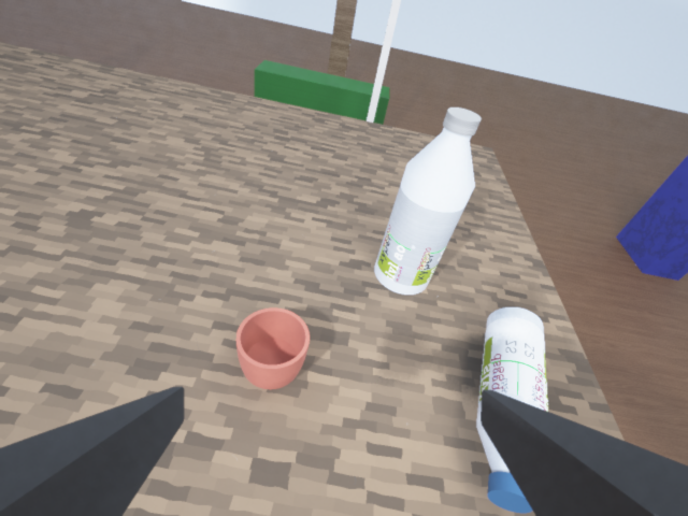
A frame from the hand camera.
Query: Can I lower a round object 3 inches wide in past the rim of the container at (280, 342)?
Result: No.
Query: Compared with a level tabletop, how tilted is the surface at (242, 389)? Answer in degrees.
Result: 0 degrees.
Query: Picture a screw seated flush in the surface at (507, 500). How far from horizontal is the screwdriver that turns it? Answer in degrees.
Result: 0 degrees.
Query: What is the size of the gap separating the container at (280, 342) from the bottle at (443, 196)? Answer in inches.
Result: 5 inches.
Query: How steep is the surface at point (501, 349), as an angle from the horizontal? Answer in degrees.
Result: 47 degrees.
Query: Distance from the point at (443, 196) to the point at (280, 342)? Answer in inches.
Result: 8 inches.
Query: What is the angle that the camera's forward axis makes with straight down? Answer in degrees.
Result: 48 degrees.
